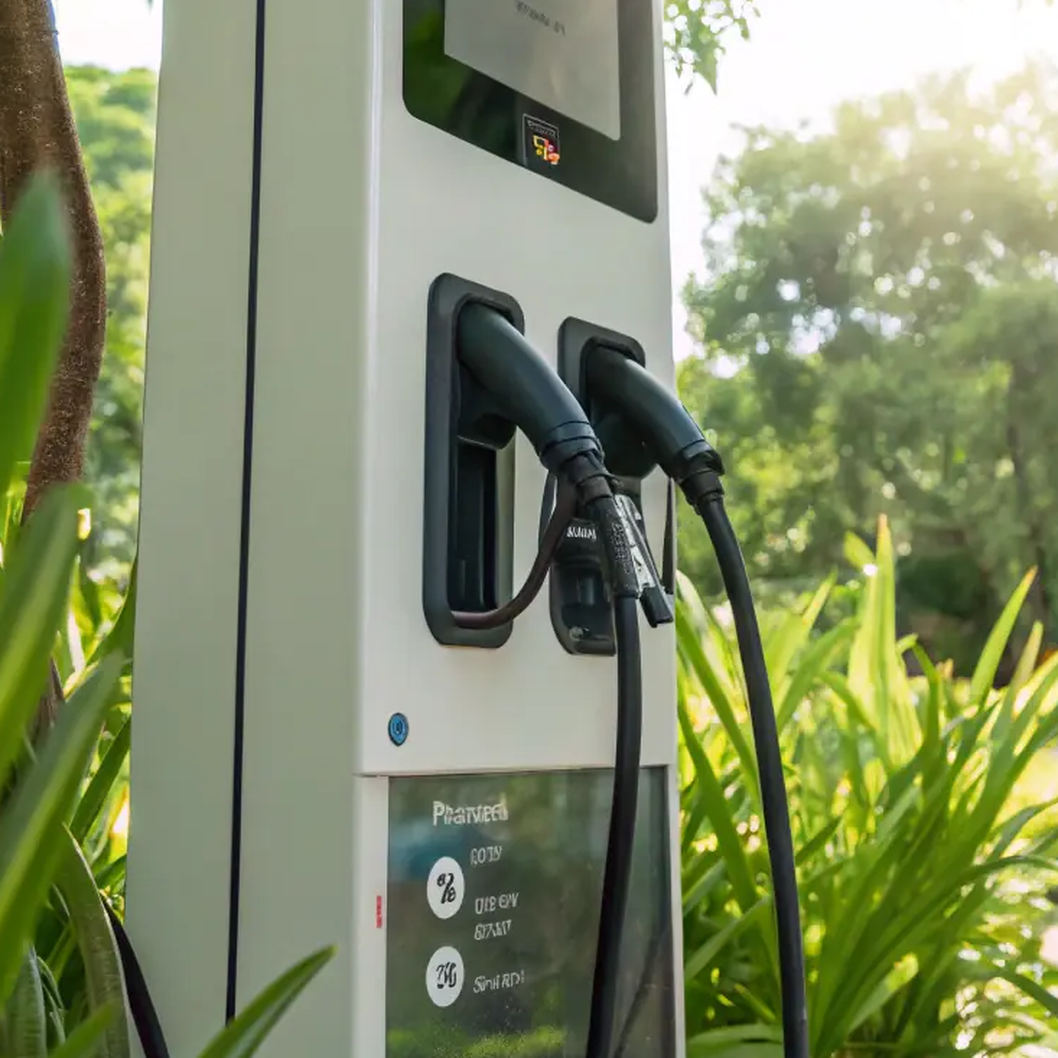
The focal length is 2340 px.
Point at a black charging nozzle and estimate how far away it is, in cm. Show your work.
Position in the image: (562, 448)
Edges: (471, 306), (669, 617)
Size in the image = sqrt((669 - 471)^2 + (617 - 306)^2) = 369 px
Actual size ≈ 29.1 cm
Depth = focal length * actual size / size in the image = 2340 * 29.1 / 369 = 184.5 cm
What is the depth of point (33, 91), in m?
2.196
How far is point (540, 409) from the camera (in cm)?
185.9
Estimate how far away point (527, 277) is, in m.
2.022
